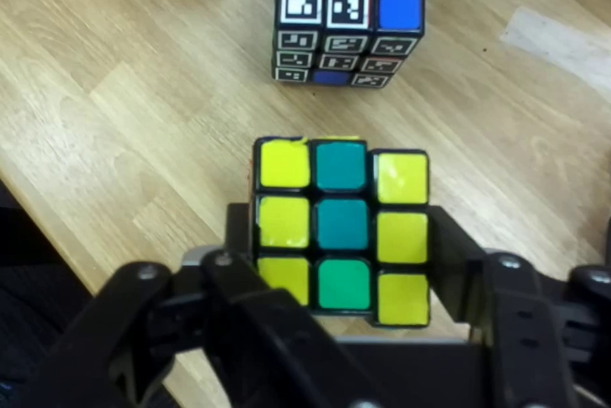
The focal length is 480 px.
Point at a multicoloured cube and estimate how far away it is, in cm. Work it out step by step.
Position in the image: (338, 201)
Opposite edges: (339, 137), (339, 314)
Size in the image = 314 − 137 = 177 px
Physical size ≈ 5.6 cm
Depth = focal length × physical size ÷ size in the image = 480 × 5.6 ÷ 177 = 15.2 cm
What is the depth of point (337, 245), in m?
0.151
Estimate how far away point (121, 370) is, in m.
0.091
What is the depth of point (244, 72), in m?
0.241
